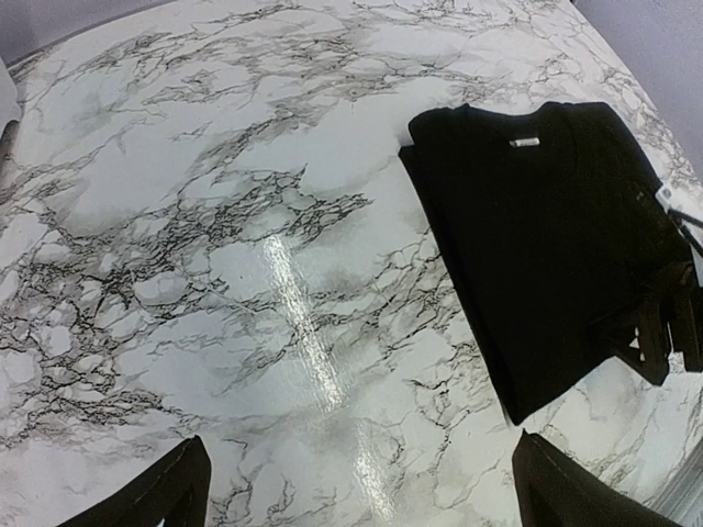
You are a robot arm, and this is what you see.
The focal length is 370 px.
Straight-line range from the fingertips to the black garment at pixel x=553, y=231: 28.1 centimetres.
